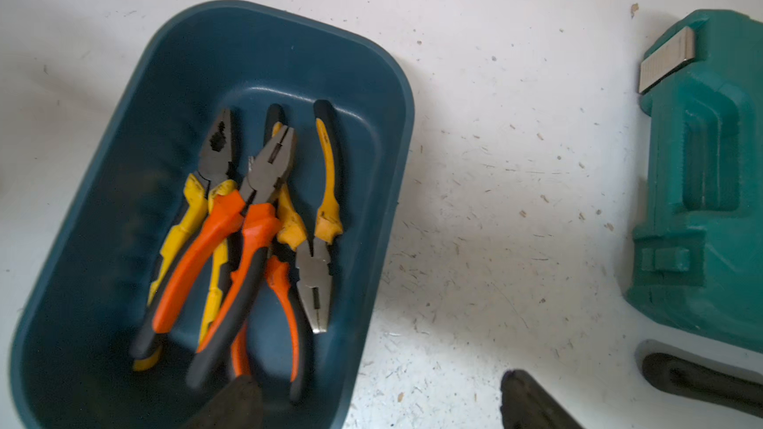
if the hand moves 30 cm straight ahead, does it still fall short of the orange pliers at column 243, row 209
no
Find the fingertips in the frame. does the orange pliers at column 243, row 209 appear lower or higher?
The orange pliers at column 243, row 209 is higher in the frame.
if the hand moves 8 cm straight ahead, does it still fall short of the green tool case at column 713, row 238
yes
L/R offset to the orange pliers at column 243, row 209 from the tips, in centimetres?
For the fingers to line up with the orange pliers at column 243, row 209, the hand should shift 9.7 cm left.
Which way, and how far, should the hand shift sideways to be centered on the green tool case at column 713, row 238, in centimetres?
Centering the tool tip on the green tool case at column 713, row 238 calls for a sideways translation of 22.4 cm right.
